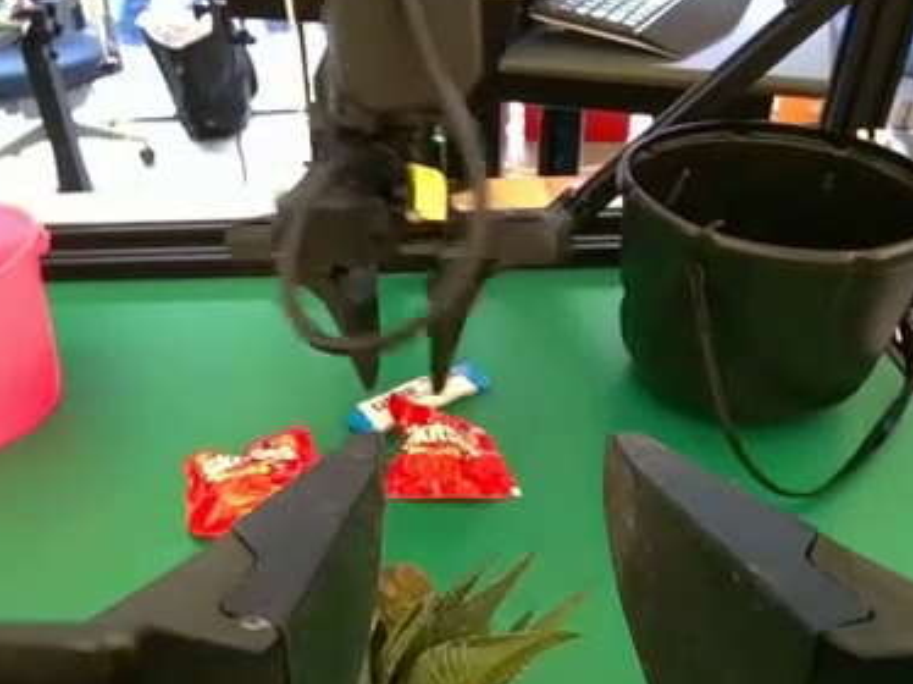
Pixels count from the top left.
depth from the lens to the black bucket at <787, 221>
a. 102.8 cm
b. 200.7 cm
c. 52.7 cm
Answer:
c
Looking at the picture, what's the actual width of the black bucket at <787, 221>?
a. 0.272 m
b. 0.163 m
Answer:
b
